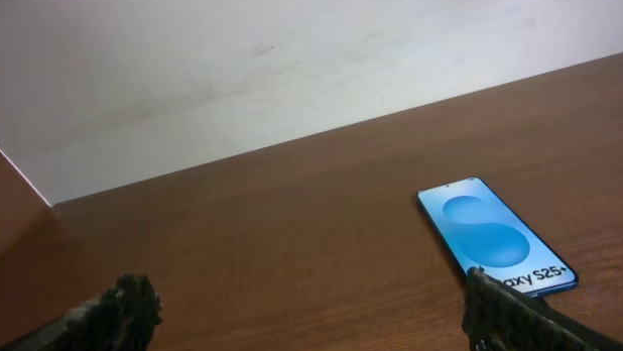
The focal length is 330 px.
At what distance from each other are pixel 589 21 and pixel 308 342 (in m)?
0.681

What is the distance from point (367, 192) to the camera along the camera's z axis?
424 millimetres

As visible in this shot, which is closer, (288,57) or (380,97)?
(288,57)

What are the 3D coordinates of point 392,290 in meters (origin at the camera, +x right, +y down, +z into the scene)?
(0.072, 0.102, 0.288)

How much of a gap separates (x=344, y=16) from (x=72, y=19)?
43.2 centimetres

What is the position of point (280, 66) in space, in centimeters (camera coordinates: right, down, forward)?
(-5.3, -18.8, 56.3)

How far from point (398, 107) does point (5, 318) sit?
2.135 ft

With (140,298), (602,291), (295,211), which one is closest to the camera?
(140,298)

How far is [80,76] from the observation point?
1.822ft

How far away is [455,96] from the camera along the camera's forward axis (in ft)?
1.984

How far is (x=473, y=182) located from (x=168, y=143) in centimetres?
52.6

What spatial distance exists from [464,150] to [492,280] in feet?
1.309

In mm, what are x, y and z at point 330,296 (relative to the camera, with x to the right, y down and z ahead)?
(17, 111, 301)

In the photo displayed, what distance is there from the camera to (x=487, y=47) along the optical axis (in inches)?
22.21

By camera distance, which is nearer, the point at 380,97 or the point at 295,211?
the point at 295,211

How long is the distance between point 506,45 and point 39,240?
869mm

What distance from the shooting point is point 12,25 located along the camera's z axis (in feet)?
1.686

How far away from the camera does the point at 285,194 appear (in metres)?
0.471

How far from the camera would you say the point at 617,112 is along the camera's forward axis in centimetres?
42.8

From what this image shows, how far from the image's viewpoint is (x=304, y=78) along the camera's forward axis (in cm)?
57.6

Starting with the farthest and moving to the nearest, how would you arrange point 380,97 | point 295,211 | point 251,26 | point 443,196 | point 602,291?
1. point 380,97
2. point 251,26
3. point 295,211
4. point 443,196
5. point 602,291

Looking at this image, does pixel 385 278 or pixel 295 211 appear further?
pixel 295 211

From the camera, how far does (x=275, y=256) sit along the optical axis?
14.41 inches
